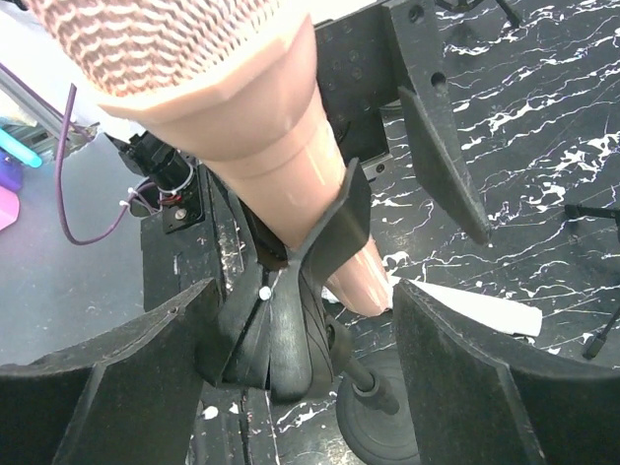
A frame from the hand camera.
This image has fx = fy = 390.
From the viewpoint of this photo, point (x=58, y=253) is 0.658 m away.
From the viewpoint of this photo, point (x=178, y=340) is 0.104 m away.
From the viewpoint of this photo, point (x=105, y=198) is 0.698 m away.
